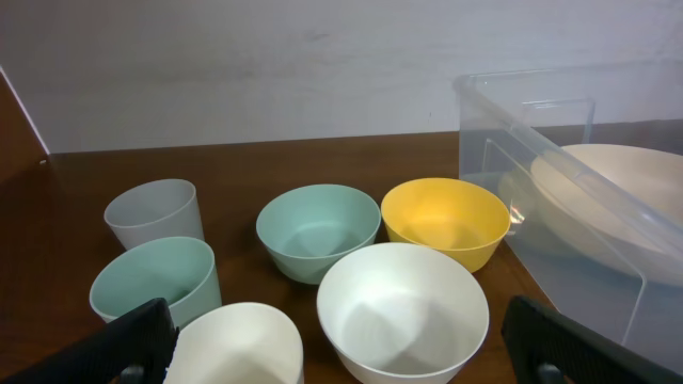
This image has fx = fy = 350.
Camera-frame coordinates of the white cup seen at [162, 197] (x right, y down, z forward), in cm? (-17.8, 0.5, 34.0)
